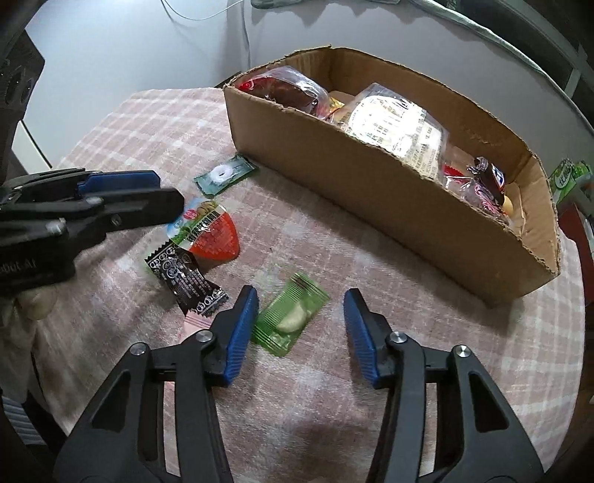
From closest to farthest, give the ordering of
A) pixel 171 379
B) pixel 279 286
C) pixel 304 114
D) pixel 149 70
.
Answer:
1. pixel 171 379
2. pixel 304 114
3. pixel 279 286
4. pixel 149 70

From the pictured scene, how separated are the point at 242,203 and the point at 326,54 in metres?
0.20

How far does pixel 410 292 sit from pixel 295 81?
161 millimetres

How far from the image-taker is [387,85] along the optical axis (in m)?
0.20

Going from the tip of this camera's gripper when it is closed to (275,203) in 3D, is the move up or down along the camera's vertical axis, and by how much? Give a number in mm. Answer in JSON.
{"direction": "up", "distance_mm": 58}

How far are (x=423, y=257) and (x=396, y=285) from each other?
29 mm

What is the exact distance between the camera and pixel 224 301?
0.12 metres

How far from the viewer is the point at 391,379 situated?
0.06 m

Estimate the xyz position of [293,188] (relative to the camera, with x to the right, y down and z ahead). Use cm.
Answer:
(-0.3, -3.4, 16.5)

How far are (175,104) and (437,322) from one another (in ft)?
1.20

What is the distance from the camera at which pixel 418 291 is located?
127 mm

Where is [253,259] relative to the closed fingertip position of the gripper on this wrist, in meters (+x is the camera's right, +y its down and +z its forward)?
(-0.028, -0.022, 0.008)

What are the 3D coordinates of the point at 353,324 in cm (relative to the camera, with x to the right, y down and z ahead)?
(2.7, 4.3, 10.2)

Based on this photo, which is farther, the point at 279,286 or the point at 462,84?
the point at 462,84

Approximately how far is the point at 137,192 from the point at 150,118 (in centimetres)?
22.8

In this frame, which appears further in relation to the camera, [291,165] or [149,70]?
[149,70]

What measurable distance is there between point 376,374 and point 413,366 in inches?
0.52

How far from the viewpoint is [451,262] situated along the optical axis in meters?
0.12

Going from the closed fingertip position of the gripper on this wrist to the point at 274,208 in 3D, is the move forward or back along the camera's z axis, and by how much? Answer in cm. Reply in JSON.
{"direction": "forward", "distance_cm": 2.7}

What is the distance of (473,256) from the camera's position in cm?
10.0

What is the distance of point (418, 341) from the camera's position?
111 millimetres

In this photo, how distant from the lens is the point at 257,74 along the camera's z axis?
5.91 inches

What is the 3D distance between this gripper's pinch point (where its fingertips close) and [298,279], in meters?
0.01

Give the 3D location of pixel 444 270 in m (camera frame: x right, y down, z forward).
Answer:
(0.098, 0.024, 0.128)

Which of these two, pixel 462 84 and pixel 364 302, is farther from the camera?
pixel 462 84

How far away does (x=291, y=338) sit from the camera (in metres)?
0.11

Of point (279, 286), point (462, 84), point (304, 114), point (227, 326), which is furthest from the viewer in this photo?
point (462, 84)
